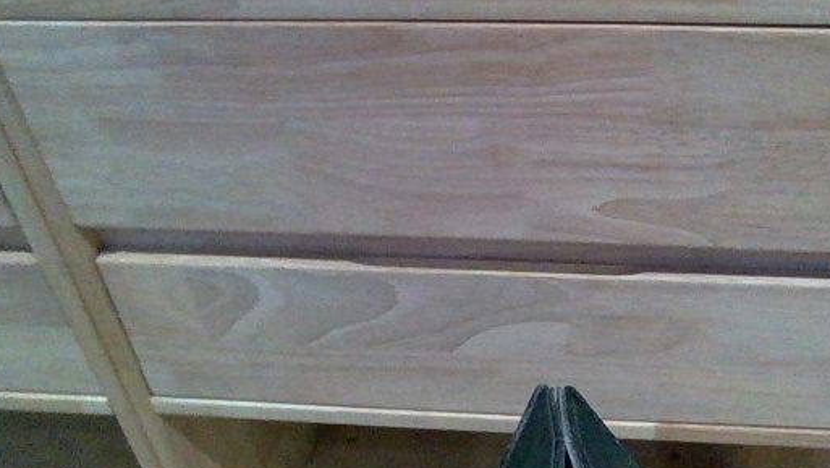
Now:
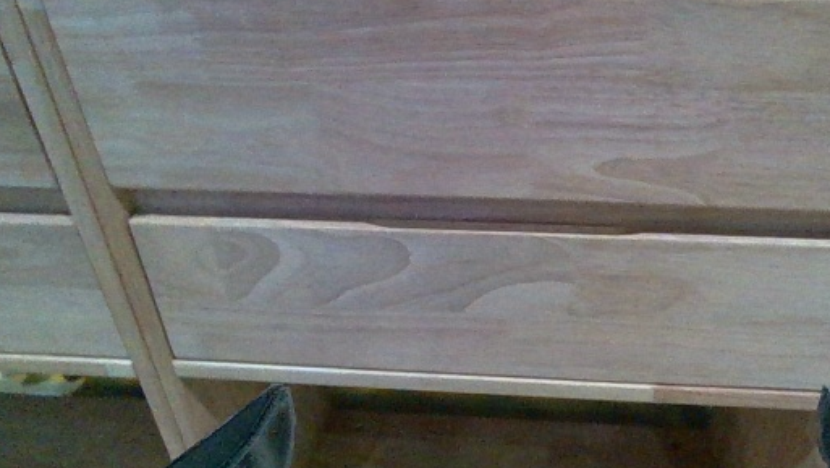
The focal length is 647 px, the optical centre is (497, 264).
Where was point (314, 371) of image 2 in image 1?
[300, 408]
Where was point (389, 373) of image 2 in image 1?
[378, 410]
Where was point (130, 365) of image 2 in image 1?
[105, 401]
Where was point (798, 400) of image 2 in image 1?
[807, 438]
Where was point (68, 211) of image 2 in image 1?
[30, 249]
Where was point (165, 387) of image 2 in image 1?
[144, 423]
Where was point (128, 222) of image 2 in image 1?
[95, 261]
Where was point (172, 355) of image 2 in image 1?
[149, 392]
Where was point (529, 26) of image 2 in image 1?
[524, 62]
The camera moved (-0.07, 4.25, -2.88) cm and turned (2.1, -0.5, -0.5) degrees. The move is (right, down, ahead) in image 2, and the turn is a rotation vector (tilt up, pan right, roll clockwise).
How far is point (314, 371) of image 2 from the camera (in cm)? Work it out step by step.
In image 1: (300, 408)
Lens distortion: small
Without the rotation = (300, 408) rotated by (-2.1, 0.5, 0.5) degrees = (303, 431)
Disparity in y = 431 - 371 = 60 px
Pixels from centre = 431 - 264 = 167 px
Depth = (focal length · move down - pixels from centre · move ahead) / disparity = (647 · 4.25 - 167 · (-2.88)) / 60 = (2749.75 - (-480.96)) / 60 = 3230.71 / 60 = 53.8 cm
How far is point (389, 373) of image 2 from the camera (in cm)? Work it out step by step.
In image 1: (378, 410)
Lens distortion: small
Without the rotation = (378, 410) rotated by (-2.1, 0.5, 0.5) degrees = (381, 434)
Disparity in y = 434 - 373 = 61 px
Pixels from centre = 434 - 264 = 170 px
Depth = (focal length · move down - pixels from centre · move ahead) / disparity = (647 · 4.25 - 170 · (-2.88)) / 61 = (2749.75 - (-489.6)) / 61 = 3239.35 / 61 = 53.1 cm
